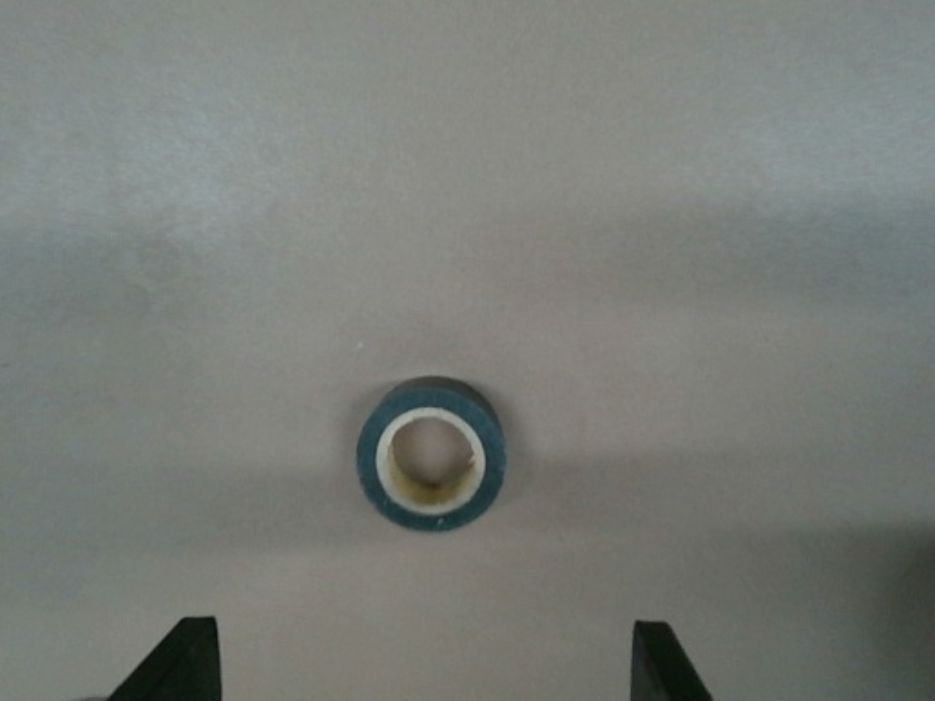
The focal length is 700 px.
how far is the hand from the dark tape roll at (437,453) at the finger tips
Use centimeters. Number only.
10.5

